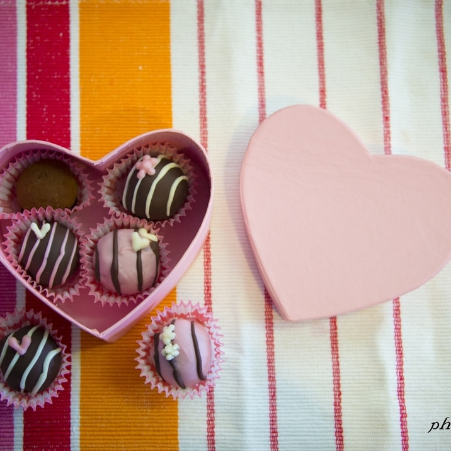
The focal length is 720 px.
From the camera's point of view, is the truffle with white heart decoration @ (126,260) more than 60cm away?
No
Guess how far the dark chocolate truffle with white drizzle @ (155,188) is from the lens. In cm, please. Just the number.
33.4
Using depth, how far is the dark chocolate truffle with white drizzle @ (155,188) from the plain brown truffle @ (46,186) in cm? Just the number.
5.2
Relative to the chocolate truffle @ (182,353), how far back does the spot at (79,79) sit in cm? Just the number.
4.9
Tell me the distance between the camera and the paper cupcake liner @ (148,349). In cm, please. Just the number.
34.5
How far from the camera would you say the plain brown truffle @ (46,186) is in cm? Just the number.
33.8
